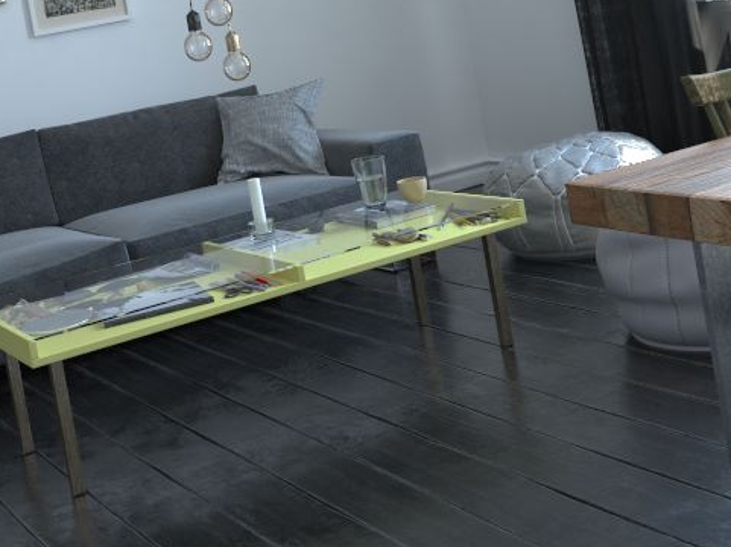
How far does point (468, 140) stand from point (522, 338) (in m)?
2.67

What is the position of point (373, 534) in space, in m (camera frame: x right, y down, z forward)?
(0.01, 0.50, 2.76)

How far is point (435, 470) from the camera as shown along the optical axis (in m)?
3.03

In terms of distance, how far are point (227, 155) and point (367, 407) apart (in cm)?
195

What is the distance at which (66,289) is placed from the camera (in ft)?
36.8

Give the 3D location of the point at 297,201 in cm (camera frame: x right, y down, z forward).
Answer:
(-24, -25, 468)

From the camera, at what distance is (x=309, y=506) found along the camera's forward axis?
2.95 m

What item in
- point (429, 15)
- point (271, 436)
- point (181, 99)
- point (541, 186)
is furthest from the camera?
point (429, 15)

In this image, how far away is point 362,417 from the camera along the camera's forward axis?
3460 millimetres

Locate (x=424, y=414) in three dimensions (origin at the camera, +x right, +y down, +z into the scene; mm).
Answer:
(142, 333, 3399)

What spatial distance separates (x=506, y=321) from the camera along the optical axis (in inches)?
150

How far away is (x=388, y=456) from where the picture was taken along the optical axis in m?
3.16

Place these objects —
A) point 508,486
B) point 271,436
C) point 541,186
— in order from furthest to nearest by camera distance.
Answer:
1. point 541,186
2. point 271,436
3. point 508,486

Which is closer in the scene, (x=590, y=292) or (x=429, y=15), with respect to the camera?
(x=590, y=292)

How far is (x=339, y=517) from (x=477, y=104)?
3.84 meters

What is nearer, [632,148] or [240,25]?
[632,148]

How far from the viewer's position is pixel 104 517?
308 centimetres

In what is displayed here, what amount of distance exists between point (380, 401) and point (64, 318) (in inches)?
288

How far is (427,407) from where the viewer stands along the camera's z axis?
3.44 m

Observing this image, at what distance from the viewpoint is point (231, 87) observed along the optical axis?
228 inches

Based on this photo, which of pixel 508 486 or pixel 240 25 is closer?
pixel 508 486

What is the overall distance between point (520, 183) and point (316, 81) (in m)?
1.03

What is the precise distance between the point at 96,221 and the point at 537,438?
2295 millimetres
